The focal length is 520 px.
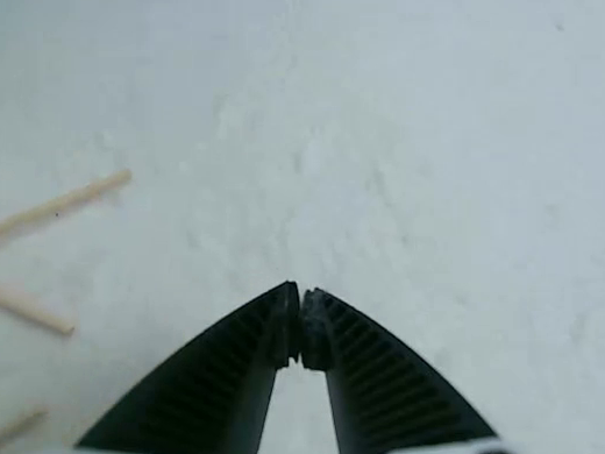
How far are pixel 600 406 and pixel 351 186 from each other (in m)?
0.14

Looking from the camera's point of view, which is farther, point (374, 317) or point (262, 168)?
point (262, 168)

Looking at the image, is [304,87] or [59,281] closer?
[59,281]

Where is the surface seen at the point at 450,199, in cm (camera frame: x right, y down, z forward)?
(7.3, -1.3, 25.4)

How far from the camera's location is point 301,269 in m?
0.24

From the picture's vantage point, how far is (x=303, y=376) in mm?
222

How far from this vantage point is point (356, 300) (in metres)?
0.23

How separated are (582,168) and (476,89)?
70mm

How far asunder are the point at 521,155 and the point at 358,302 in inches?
4.51

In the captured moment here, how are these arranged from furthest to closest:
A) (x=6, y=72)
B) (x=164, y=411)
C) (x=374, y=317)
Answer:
(x=6, y=72) > (x=374, y=317) > (x=164, y=411)

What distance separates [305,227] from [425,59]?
0.408 ft

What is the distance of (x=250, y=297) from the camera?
240 mm

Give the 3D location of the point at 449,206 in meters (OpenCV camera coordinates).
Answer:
(0.072, -0.010, 0.253)

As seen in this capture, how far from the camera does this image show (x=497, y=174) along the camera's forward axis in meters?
0.26

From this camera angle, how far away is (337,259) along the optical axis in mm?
245

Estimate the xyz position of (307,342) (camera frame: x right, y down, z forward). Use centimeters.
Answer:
(0.1, 2.8, 12.5)

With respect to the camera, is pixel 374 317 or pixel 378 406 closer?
pixel 378 406

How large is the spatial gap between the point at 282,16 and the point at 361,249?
16.1 centimetres

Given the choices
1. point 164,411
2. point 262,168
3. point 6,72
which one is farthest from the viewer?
point 6,72

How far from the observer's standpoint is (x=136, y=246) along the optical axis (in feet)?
0.84

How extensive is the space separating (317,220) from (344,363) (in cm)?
15.0

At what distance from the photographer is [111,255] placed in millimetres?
256

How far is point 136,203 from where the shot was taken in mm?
269
